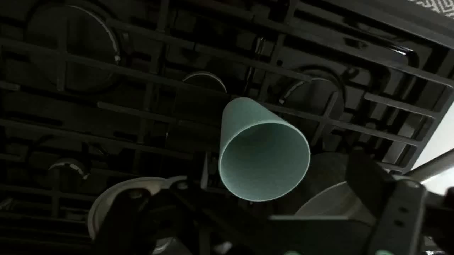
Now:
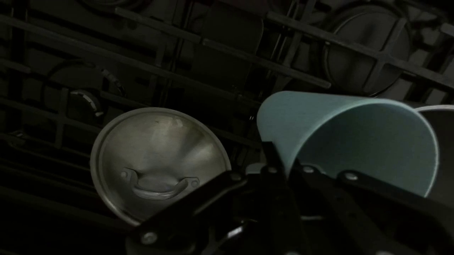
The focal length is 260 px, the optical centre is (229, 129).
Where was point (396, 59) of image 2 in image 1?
[333, 120]
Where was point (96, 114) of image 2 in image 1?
[84, 177]
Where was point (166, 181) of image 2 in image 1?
hidden
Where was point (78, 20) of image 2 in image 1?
[56, 101]
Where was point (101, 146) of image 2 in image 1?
[96, 210]
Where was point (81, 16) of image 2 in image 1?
[59, 97]
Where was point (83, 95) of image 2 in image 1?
[69, 165]
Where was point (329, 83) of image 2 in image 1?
hidden
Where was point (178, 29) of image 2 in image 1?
[156, 115]
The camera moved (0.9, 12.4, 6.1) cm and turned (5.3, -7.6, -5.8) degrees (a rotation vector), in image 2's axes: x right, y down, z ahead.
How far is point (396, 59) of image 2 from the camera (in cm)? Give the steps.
Match in image 1: (333, 120)
Lens distortion: small
Without the rotation = (333, 120) rotated by (-5.3, 7.6, 5.8) degrees = (375, 157)
Parallax in y = 157 - 59 = 98 px
Pixels from centre = 157 - 129 = 28 px
Depth = (focal length * move down - pixels from centre * move ahead) / parallax = (260 * 12.4 - 28 * 6.1) / 98 = (3224 - 170.8) / 98 = 3053.2 / 98 = 31.2 cm
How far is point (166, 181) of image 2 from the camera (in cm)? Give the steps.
Match in image 1: hidden, so can't triangulate
Depth by eye ~ 35.9 cm
